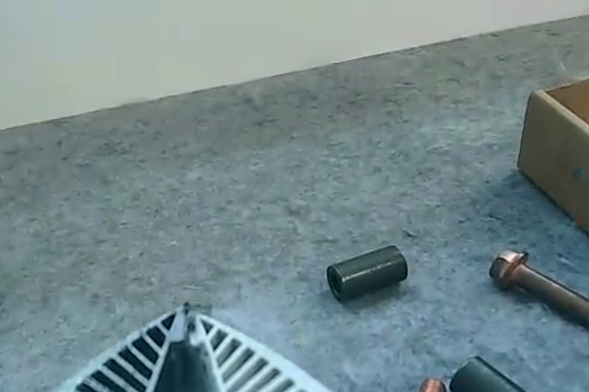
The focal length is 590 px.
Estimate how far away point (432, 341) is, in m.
0.257
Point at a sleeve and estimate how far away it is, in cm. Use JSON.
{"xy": [367, 272], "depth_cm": 27.4}
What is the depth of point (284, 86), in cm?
45.9
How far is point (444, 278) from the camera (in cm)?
28.5
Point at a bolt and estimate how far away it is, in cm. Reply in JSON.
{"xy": [567, 297], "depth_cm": 25.7}
